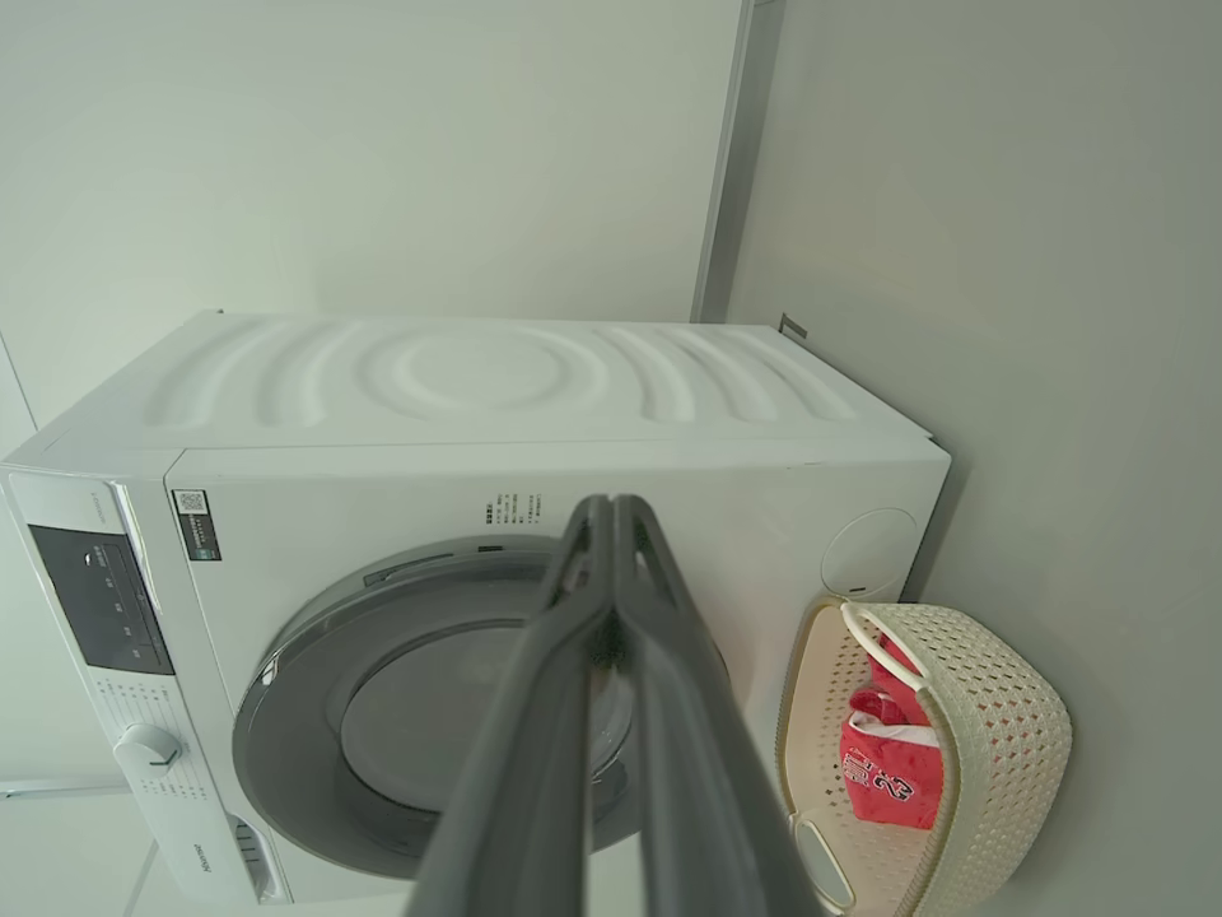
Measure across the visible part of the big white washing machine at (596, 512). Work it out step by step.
Real size: about 73.3 cm
Endpoints: (79, 670), (903, 419)
Size in the image = sqrt((903 - 79)^2 + (670 - 419)^2) = 861 px
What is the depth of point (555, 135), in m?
0.846
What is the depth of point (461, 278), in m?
0.901
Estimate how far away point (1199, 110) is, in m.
0.349
